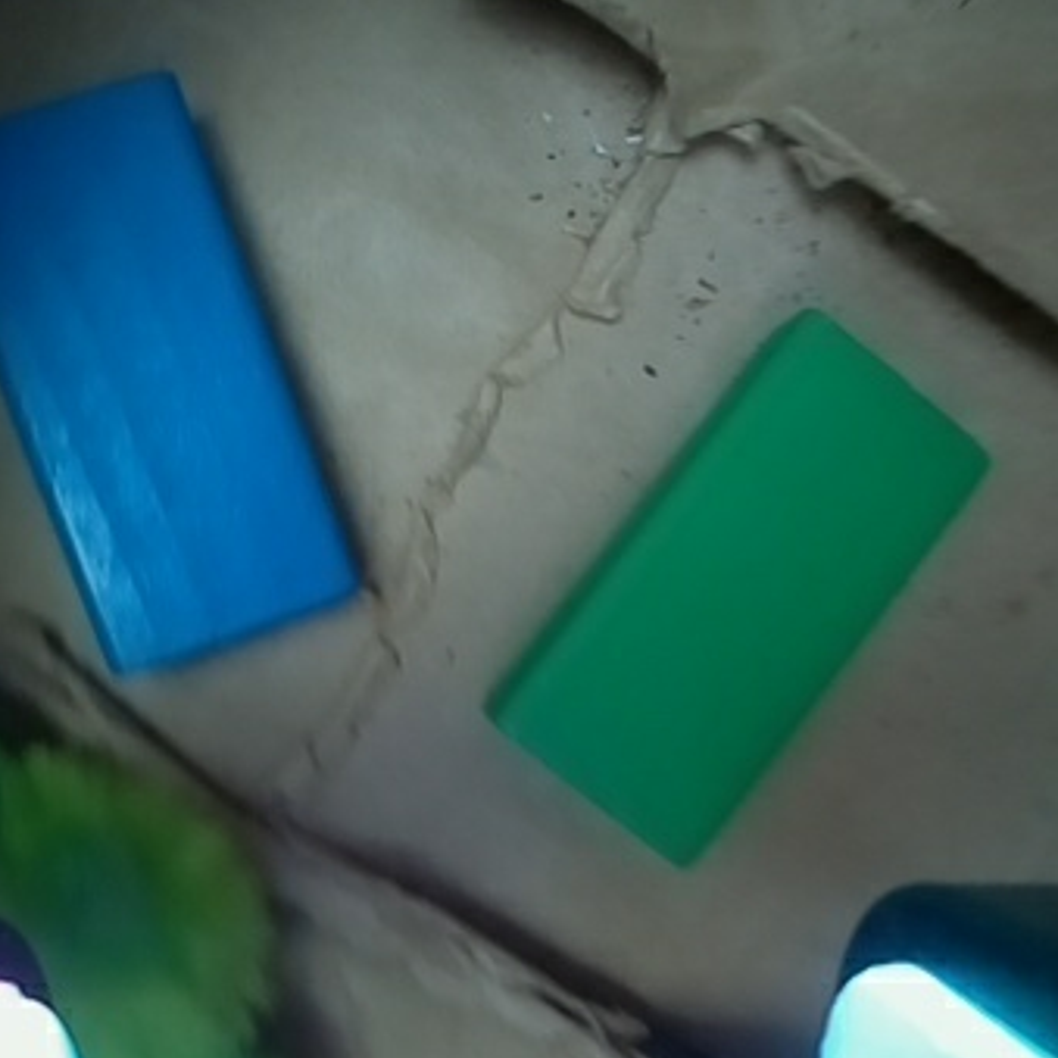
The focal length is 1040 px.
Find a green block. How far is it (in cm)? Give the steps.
Position in the image: (675, 672)
Edges: (584, 791), (901, 382)
Span in the image = √((901 - 584)² + (791 - 382)²) = 517 px
Physical span ≈ 6.0 cm
Depth = focal length × physical span / span in the image = 1040 × 6.0 / 517 = 12.1 cm
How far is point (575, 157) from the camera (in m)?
0.129
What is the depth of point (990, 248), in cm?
12.0
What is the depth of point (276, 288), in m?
0.130
